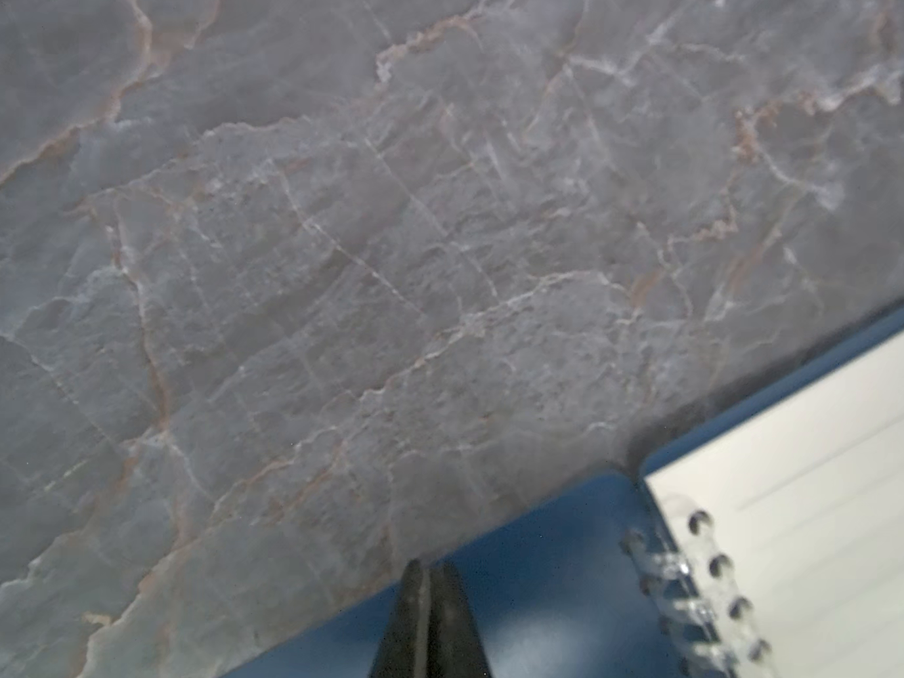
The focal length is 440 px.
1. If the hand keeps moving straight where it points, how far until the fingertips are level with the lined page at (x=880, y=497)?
0.8 cm.
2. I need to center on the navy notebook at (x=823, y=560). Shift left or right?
Right.
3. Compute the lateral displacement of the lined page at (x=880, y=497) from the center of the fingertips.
Right by 9.9 cm.
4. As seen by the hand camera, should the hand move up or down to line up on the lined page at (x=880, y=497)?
Up.
